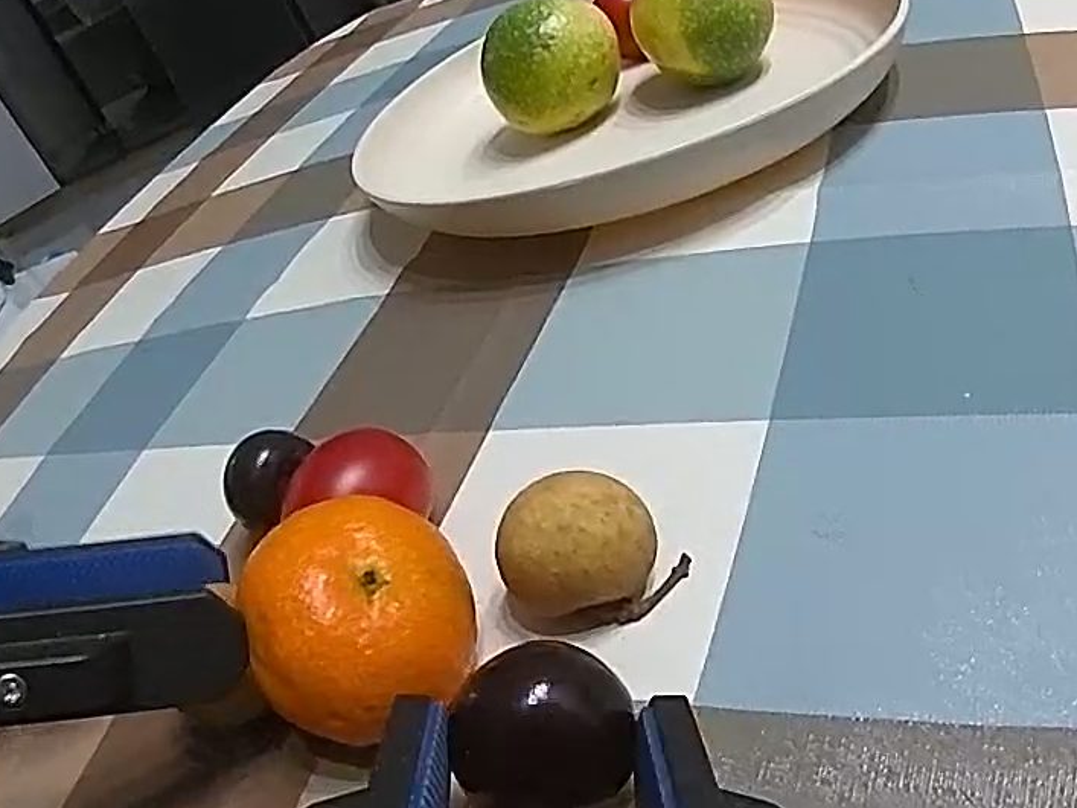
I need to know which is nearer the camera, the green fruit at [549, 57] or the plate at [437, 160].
the green fruit
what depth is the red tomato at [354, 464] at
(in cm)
approximately 17.8 centimetres
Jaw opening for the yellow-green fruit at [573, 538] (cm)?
approximately 2.6 centimetres
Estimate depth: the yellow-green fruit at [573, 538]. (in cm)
approximately 14.9 centimetres
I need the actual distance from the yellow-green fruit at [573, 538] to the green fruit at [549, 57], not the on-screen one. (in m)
approximately 0.200 metres
